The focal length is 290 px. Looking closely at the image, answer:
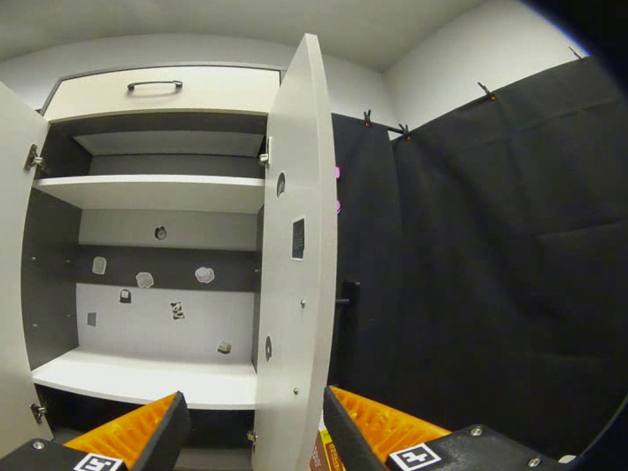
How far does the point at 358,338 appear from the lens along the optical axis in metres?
0.963

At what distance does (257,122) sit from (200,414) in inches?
33.39

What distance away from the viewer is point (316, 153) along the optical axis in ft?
0.821

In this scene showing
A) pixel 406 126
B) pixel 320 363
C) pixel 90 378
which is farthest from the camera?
pixel 406 126

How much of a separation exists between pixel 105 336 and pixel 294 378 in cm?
65.9

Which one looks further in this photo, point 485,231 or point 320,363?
point 485,231

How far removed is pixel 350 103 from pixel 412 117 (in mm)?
470

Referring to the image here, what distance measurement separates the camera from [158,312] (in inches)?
25.68

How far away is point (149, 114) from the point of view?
460 millimetres

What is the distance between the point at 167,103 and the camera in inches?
18.06

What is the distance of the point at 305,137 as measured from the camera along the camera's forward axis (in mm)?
283

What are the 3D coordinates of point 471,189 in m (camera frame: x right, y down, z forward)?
(0.589, -0.199, 0.918)

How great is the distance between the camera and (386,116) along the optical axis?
2035 mm

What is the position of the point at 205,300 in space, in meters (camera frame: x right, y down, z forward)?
(-0.290, 0.199, 0.706)

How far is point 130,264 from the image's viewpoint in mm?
643

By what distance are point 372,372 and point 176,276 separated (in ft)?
2.691

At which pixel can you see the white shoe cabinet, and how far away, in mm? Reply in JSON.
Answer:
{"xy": [158, 192], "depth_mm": 526}

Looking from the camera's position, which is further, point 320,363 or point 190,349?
point 190,349
